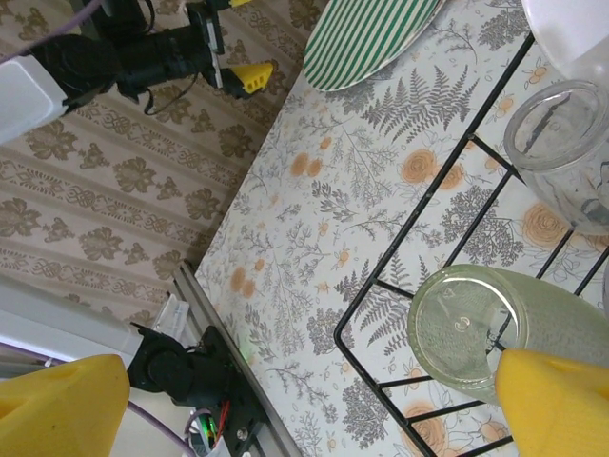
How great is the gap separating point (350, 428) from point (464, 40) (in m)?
0.425

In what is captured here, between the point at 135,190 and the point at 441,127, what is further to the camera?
the point at 135,190

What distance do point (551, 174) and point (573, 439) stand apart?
17.3 cm

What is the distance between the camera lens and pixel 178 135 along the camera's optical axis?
26.63 inches

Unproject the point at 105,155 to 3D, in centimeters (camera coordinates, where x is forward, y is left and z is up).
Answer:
(62.7, 34.4, 12.3)

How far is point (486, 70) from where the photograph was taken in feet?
1.226

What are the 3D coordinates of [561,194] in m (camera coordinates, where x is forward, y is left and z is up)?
(0.203, -0.140, 0.018)

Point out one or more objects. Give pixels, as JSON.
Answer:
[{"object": "clear tumbler", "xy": [562, 152]}]

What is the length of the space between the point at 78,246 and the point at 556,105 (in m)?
0.714

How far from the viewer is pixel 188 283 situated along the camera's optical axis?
2.309ft

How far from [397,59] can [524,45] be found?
0.935ft

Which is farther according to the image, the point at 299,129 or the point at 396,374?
the point at 299,129

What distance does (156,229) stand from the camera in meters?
0.715

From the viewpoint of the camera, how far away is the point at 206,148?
71.0 centimetres

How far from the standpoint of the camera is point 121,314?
2.426ft

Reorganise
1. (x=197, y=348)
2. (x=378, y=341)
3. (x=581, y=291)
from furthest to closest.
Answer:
1. (x=197, y=348)
2. (x=378, y=341)
3. (x=581, y=291)

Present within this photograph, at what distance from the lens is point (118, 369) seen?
0.091 metres

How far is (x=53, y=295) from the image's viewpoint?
0.378 m
